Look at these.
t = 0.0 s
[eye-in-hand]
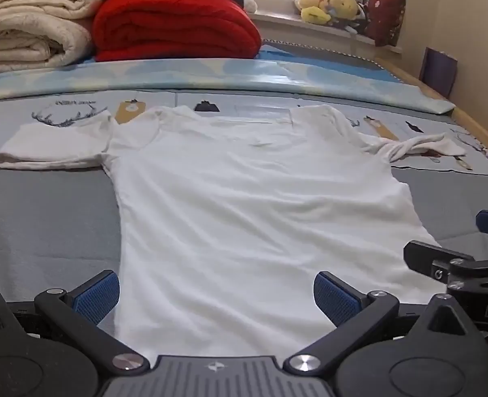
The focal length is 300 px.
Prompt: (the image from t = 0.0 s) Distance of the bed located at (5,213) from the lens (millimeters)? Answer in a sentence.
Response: The distance between the camera and the bed located at (5,213) comes out to 324 mm.

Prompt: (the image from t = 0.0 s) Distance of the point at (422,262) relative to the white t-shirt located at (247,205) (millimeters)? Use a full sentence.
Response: The point at (422,262) lies at a distance from the white t-shirt located at (247,205) of about 265 mm.

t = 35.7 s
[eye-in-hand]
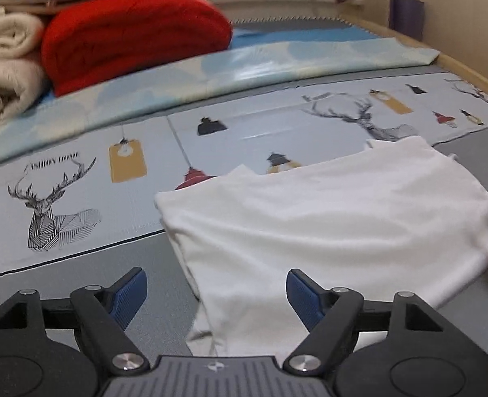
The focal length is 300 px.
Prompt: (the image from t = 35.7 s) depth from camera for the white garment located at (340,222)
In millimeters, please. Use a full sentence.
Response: Measured from the camera, the white garment located at (340,222) is 343 mm away.

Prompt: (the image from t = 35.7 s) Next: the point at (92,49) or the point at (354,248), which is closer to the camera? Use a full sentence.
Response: Between the point at (92,49) and the point at (354,248), the one more in the foreground is the point at (354,248).

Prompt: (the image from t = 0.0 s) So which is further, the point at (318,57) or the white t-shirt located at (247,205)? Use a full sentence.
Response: Between the point at (318,57) and the white t-shirt located at (247,205), the more distant from the lens is the point at (318,57).

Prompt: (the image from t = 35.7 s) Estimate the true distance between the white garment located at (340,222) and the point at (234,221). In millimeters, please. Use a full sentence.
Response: The white garment located at (340,222) and the point at (234,221) sit about 126 mm from each other.

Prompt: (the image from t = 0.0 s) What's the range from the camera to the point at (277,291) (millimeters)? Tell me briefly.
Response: The point at (277,291) sits 305 mm from the camera.

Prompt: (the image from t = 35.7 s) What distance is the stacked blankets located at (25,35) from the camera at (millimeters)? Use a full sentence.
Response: The stacked blankets located at (25,35) are at a depth of 599 mm.

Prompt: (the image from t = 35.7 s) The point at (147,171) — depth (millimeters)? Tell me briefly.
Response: The point at (147,171) sits 473 mm from the camera.

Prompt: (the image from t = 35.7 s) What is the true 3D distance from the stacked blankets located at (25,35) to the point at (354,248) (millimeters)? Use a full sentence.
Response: Measured in 3D, the distance from the stacked blankets located at (25,35) to the point at (354,248) is 957 mm.

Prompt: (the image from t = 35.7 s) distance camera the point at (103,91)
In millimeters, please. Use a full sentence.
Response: Measured from the camera, the point at (103,91) is 724 mm away.

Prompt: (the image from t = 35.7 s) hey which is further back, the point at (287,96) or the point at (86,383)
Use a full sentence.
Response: Of the pair the point at (287,96) and the point at (86,383), the one farther out is the point at (287,96).

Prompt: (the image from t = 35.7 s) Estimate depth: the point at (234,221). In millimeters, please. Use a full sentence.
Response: The point at (234,221) appears at a camera distance of 347 mm.

